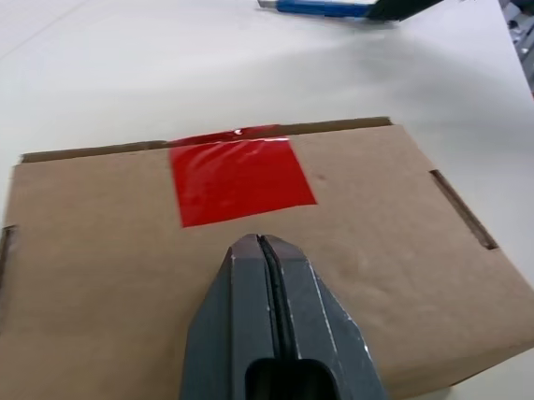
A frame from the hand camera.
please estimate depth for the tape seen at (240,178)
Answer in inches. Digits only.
4.7
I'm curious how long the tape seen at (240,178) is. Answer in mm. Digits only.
42
